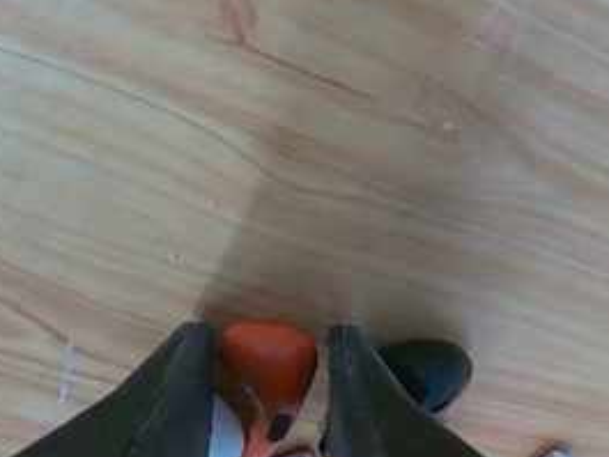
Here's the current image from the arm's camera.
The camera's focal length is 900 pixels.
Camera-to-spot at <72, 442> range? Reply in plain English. From the viewpoint of this photo, the spot at <72, 442> is 0.093 metres away.
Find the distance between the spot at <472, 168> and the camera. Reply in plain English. From the look of it, the spot at <472, 168> is 0.137 metres from the camera.
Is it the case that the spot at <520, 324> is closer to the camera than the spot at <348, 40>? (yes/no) No
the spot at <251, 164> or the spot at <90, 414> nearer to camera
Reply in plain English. Between the spot at <90, 414> and the spot at <251, 164>, the nearer to the camera turns out to be the spot at <90, 414>.
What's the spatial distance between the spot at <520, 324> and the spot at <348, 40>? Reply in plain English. The distance separating the spot at <520, 324> and the spot at <348, 40> is roughly 0.059 metres.
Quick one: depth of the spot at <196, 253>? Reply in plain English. In camera coordinates, the spot at <196, 253> has a depth of 0.143 metres.
